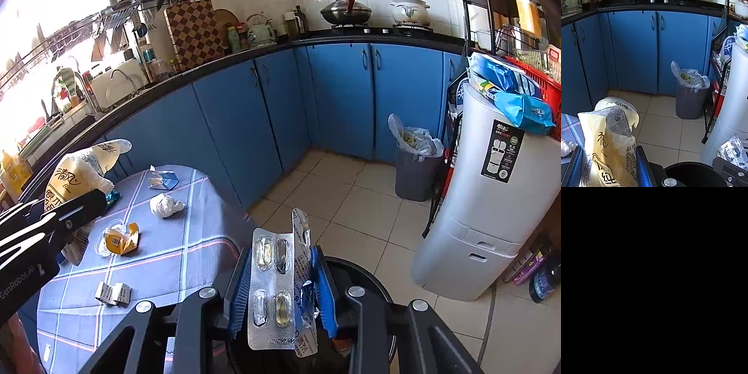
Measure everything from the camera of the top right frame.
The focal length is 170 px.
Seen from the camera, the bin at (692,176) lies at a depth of 380 millimeters.
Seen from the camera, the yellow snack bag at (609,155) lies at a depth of 91 millimeters.
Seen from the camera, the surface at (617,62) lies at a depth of 1380 millimeters.
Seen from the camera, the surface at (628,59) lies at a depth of 1344 millimeters.
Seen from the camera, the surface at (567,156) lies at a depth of 275 millimeters.
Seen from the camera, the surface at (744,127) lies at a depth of 660 millimeters.
